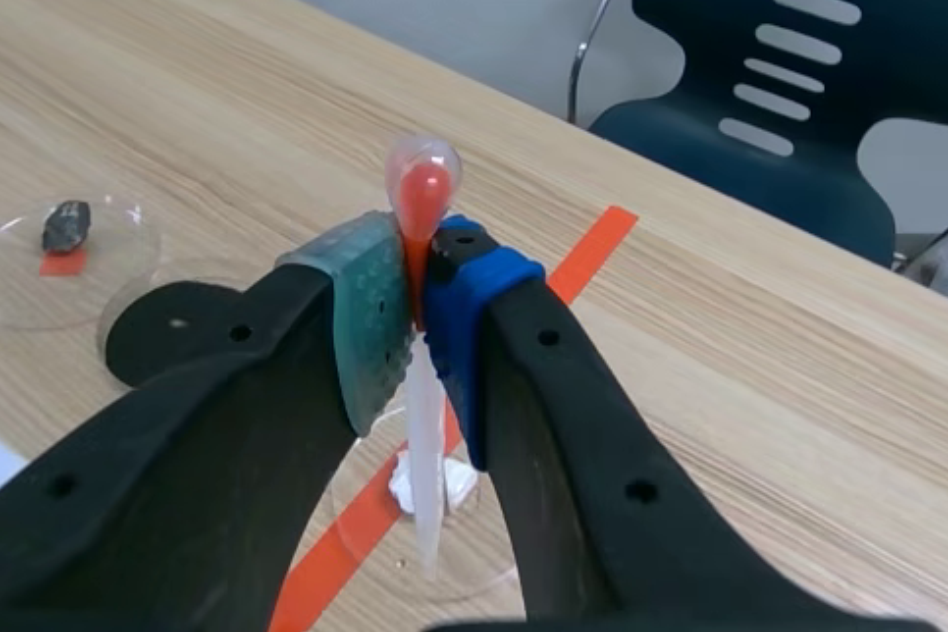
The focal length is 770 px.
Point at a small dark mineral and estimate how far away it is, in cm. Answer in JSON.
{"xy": [67, 228], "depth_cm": 39.1}
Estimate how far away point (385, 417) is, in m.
0.357
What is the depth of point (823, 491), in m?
0.361
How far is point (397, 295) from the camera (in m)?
0.117
